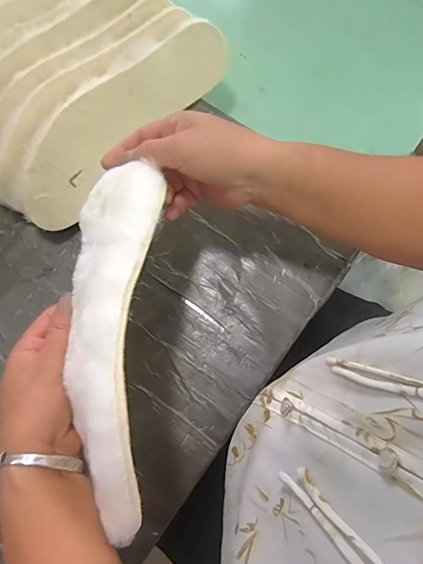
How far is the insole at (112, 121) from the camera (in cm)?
42.2
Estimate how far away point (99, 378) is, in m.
0.25
